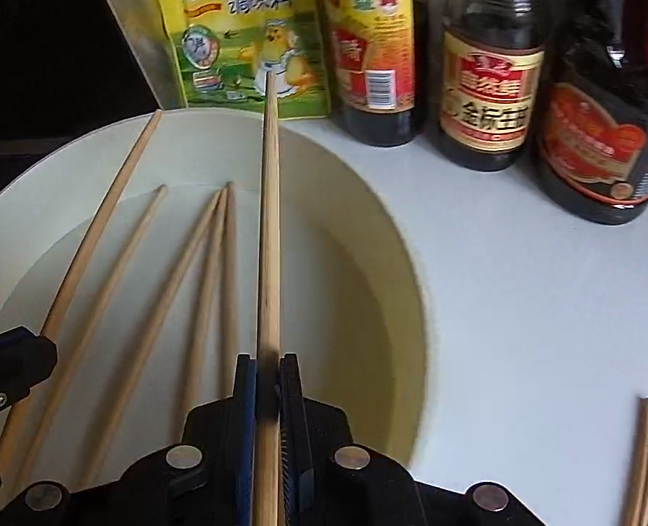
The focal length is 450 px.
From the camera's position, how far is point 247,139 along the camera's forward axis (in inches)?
9.35

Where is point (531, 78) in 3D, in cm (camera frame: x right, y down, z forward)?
(12.5, -10.7, 22.5)

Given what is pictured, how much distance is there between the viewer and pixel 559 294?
9.37 inches

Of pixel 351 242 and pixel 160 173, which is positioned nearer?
pixel 351 242

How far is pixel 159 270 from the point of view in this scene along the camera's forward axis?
0.25 m

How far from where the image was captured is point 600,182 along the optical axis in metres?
0.23

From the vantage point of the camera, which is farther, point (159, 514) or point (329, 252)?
point (329, 252)

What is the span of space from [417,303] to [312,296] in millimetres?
76

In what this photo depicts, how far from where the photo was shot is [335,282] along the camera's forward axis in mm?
230

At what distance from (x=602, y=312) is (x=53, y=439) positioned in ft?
1.06

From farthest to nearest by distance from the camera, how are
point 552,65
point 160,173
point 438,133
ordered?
point 438,133, point 160,173, point 552,65

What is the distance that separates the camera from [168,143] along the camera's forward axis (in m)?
0.25

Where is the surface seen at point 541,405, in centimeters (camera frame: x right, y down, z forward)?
(11.7, 7.3, 20.6)

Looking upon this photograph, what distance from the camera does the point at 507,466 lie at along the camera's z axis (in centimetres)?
19.2

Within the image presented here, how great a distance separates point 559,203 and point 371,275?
150 millimetres

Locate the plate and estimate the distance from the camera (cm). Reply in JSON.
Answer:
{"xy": [399, 297], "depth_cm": 18.8}

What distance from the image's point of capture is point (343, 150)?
12.50 inches

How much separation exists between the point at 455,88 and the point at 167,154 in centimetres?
18.3
